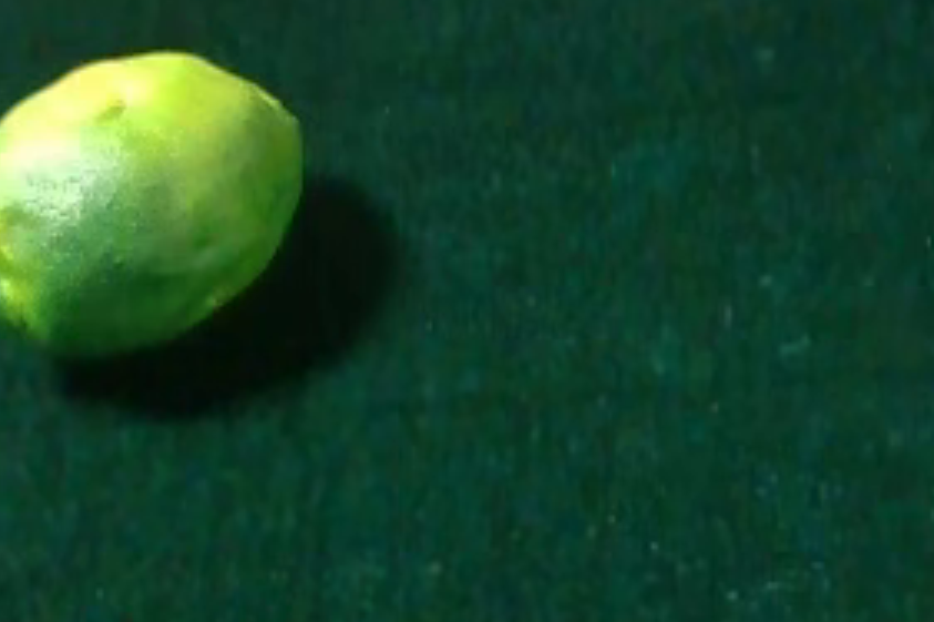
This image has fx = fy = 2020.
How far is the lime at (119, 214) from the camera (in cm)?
47.1
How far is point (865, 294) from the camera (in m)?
0.482
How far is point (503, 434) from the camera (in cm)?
46.3
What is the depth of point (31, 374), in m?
0.484
